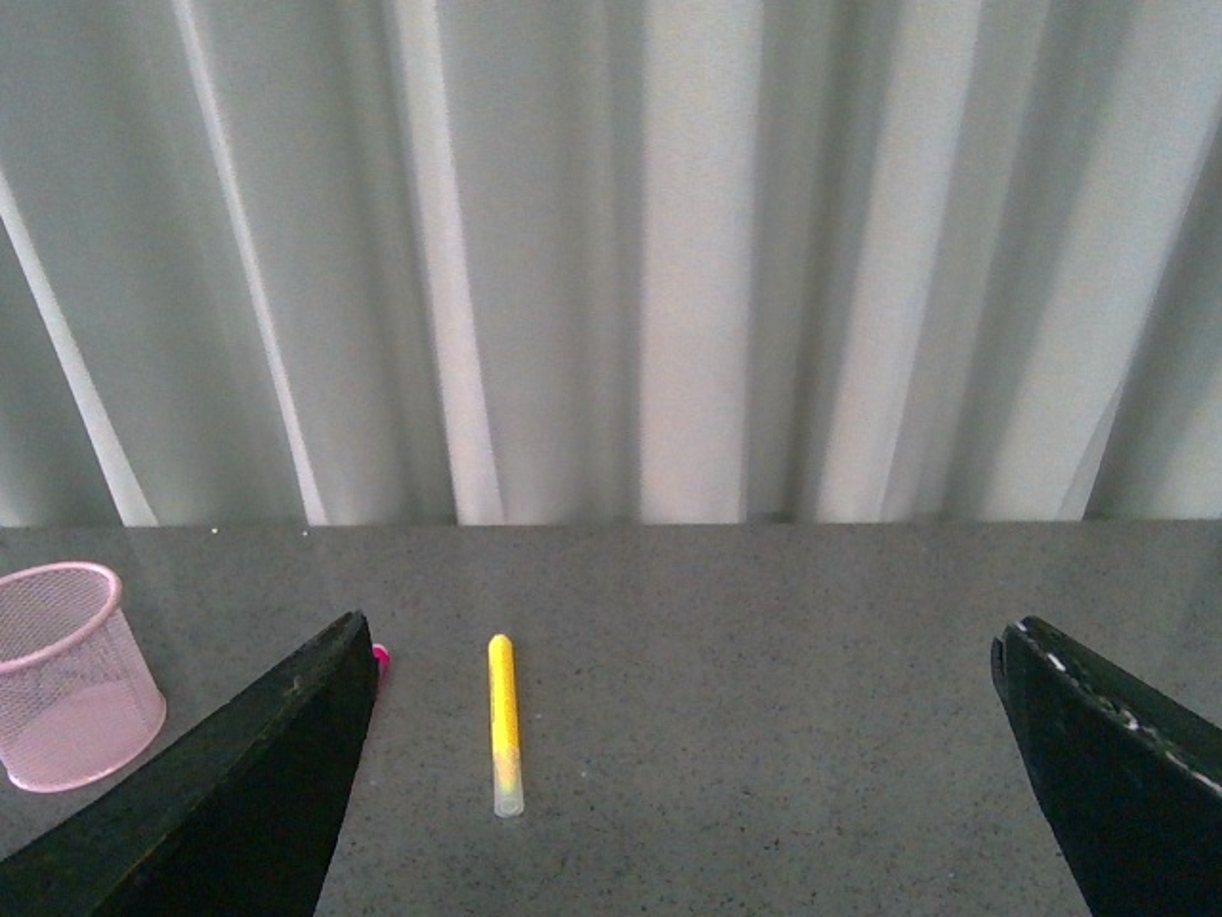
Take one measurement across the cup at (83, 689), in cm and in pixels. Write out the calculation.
Physical size ~ 12.5 cm
Opposite edges: (83, 562), (83, 786)
Size in pixels = 786 - 562 = 224 px
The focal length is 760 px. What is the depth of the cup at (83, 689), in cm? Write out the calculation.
Depth = focal length * physical size / size in pixels = 760 * 12.5 / 224 = 42.4 cm
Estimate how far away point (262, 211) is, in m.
0.532
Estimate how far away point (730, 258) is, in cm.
54.6
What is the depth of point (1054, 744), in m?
0.086
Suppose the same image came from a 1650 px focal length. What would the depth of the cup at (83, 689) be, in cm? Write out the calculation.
Depth = focal length * physical size / size in pixels = 1650 * 12.5 / 224 = 92.1 cm
